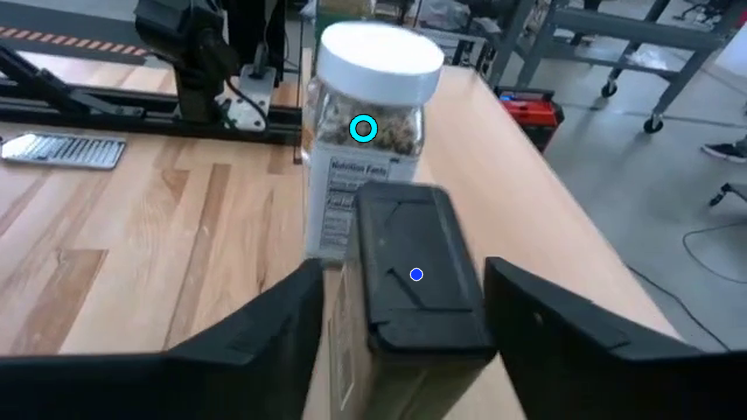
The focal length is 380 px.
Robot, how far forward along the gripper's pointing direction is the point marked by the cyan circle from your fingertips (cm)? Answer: Around 4 cm to go.
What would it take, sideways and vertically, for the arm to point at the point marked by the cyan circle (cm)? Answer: You'd go 1 cm to the left and 3 cm up.
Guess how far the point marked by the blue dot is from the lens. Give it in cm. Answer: 9 cm, roughly.
